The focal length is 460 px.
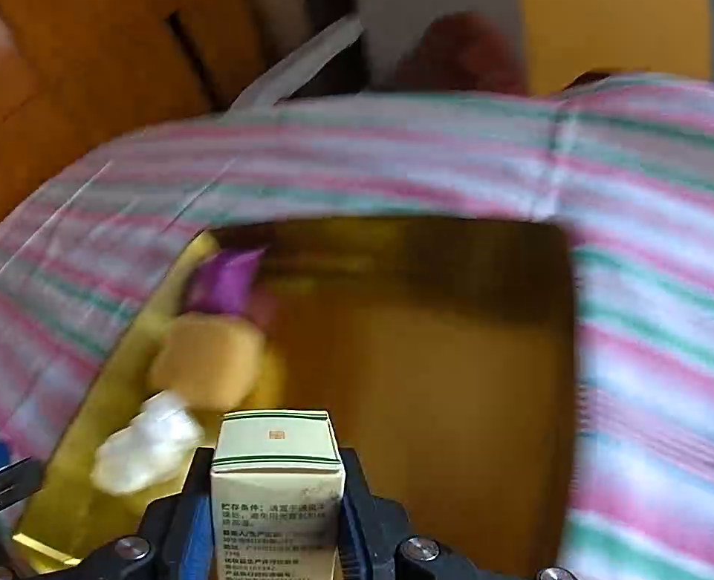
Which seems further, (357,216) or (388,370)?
(357,216)

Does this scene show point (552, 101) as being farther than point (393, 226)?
Yes

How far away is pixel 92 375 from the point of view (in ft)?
1.101

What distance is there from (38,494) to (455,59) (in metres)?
0.886

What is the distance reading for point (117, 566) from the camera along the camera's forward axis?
5.9cm

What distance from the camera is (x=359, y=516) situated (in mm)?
86

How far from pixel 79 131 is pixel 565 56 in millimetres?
1054

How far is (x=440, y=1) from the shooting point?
802 millimetres

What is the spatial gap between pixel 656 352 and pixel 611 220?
0.118m

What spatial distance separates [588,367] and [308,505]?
203mm

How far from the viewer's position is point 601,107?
385mm

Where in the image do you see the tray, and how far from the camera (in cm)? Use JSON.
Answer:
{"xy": [463, 385], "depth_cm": 25.2}

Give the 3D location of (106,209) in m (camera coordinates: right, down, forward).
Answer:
(-0.337, -0.120, 0.555)

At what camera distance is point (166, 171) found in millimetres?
569

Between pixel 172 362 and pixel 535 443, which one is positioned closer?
pixel 535 443

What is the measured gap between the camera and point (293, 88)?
77.5 centimetres

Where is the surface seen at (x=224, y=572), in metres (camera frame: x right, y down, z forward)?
(-0.031, 0.072, 0.096)

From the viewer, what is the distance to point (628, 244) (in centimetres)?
29.2
